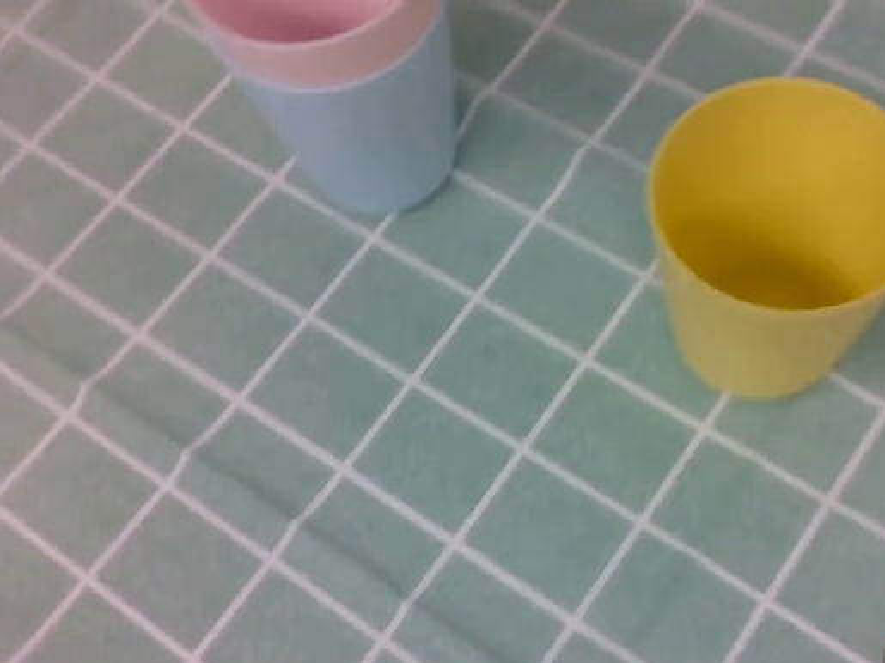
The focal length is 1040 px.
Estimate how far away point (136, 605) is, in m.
0.350
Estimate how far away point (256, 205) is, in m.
0.401
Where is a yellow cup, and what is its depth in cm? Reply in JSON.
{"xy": [791, 243], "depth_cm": 35.0}
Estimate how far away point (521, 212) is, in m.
0.391
